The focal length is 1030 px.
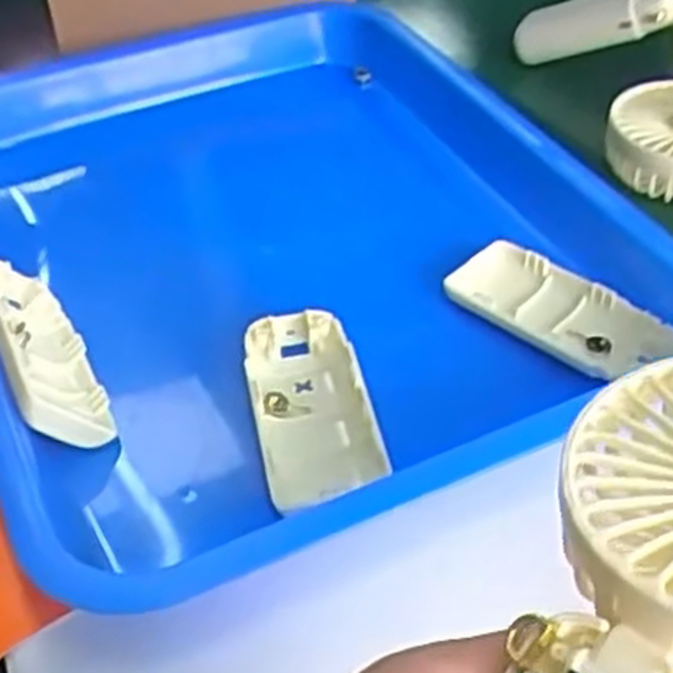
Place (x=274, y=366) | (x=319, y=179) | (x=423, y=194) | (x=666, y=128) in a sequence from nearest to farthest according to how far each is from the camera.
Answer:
(x=274, y=366)
(x=666, y=128)
(x=423, y=194)
(x=319, y=179)

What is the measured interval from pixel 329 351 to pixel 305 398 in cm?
2.4

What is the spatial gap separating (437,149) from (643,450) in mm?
377

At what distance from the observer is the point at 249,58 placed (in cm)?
64.5

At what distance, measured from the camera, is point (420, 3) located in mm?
1096

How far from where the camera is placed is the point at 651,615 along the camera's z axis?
0.213 metres

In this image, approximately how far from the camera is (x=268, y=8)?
2.133 ft

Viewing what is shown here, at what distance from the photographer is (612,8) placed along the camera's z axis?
2.070 ft

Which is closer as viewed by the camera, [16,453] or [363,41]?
[16,453]

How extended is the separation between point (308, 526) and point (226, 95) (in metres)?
0.364

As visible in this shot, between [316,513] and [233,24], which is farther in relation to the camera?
[233,24]

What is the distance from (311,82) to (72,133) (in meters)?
0.152

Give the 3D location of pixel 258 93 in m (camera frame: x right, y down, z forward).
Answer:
(-0.049, -0.154, 0.653)

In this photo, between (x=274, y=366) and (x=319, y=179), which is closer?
(x=274, y=366)

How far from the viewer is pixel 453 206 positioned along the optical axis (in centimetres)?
60.1

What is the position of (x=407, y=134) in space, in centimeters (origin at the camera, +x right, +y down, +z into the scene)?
(4.2, -12.1, 61.6)

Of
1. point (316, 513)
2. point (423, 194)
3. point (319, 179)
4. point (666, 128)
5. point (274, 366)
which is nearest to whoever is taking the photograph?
point (316, 513)

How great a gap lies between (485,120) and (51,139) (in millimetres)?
251

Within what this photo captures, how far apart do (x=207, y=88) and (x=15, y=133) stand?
0.121 m

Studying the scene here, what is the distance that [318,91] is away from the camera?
0.650 metres

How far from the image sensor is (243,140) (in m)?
0.679

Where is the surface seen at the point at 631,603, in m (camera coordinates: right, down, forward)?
(0.062, 0.056, 0.216)

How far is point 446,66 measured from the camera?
1.867 ft
